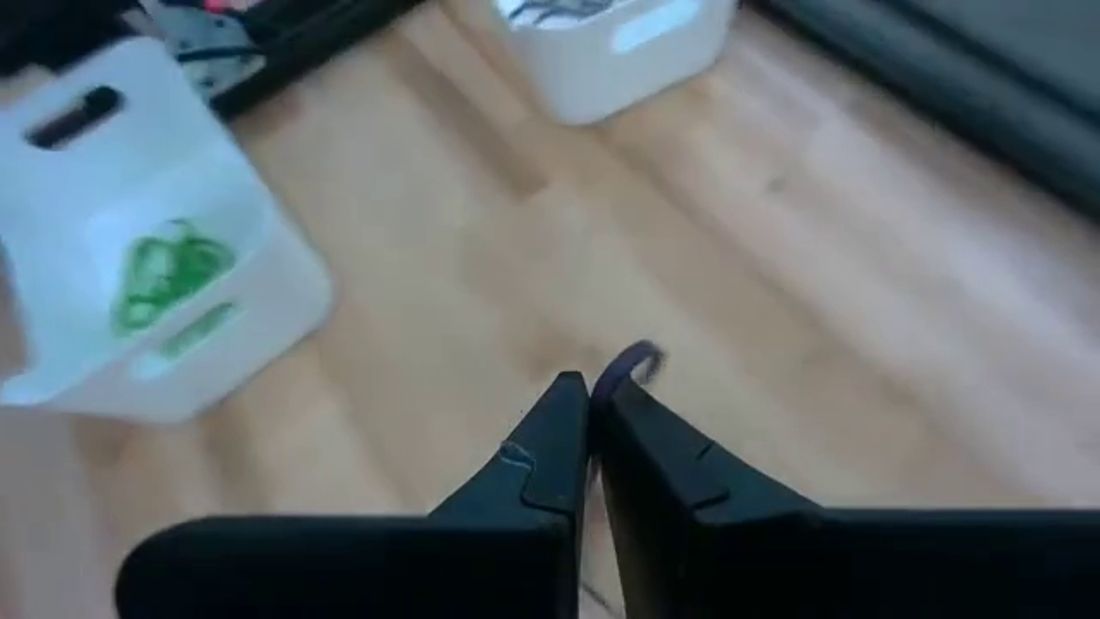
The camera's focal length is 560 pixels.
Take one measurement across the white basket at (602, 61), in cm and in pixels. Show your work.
Real size ≈ 12.3 cm
Edge pixels: (519, 61), (712, 61)
Size in pixels = 712 - 519 = 193 px
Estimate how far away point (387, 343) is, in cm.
30.9
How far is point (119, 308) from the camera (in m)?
0.333
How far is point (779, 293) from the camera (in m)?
0.290
